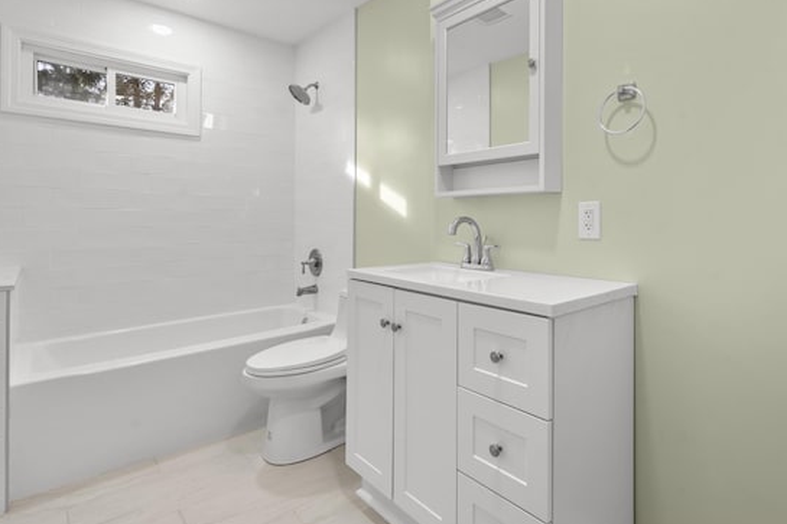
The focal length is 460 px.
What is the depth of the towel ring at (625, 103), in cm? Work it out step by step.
Endpoints: (621, 84), (621, 135)
Real span ~ 16.3 cm
Span in the image = 135 - 84 = 51 px
Distance = focal length * real span / span in the image = 460 * 16.3 / 51 = 147.0 cm
